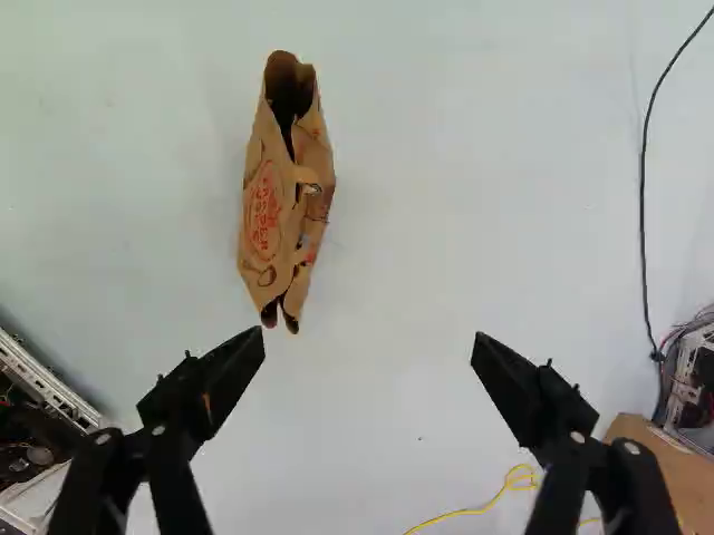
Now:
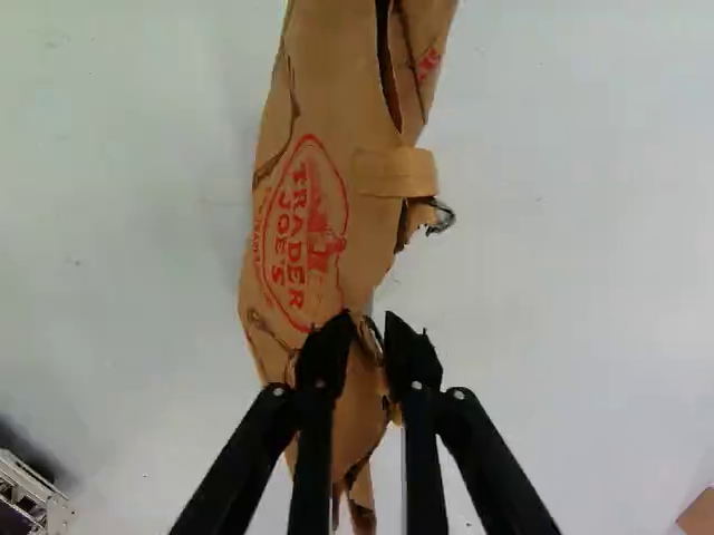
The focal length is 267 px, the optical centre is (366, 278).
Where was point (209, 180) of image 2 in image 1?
[216, 186]
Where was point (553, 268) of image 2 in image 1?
[447, 236]
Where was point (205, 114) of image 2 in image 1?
[213, 147]
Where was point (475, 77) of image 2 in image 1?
[377, 119]
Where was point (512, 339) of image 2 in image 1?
[427, 287]
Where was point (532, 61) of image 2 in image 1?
[412, 108]
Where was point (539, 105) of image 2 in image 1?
[420, 133]
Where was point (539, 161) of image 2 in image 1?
[425, 167]
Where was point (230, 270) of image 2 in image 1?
[231, 244]
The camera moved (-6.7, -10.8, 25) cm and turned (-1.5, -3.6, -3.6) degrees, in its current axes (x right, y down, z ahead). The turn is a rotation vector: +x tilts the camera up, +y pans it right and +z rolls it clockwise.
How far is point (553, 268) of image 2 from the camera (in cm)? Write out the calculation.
In image 1: (447, 236)
Lens distortion: small
With the camera's turn undone = (447, 236) rotated by (1.5, 3.6, 3.6) degrees = (469, 234)
Parallax in x = 469 − 553 = -84 px
Pixels from centre = 469 − 366 = 103 px
Depth = (focal length × move right − pixels from centre × move ahead) ÷ parallax = (267 × (-6.7) − 103 × 25) ÷ (-84) = (-1788.9 − 2575) ÷ (-84) = -4363.9 ÷ (-84) = 52.0 cm
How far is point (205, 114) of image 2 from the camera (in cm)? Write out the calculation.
In image 1: (213, 147)
Lens distortion: small
With the camera's turn undone = (213, 147) rotated by (1.5, 3.6, 3.6) degrees = (241, 134)
Parallax in x = 241 − 205 = 36 px
Pixels from centre = 241 − 366 = -125 px
Depth = (focal length × move right − pixels from centre × move ahead) ÷ parallax = (267 × (-6.7) − (-125) × 25) ÷ 36 = (-1788.9 − (-3125)) ÷ 36 = 1336.1 ÷ 36 = 37.1 cm
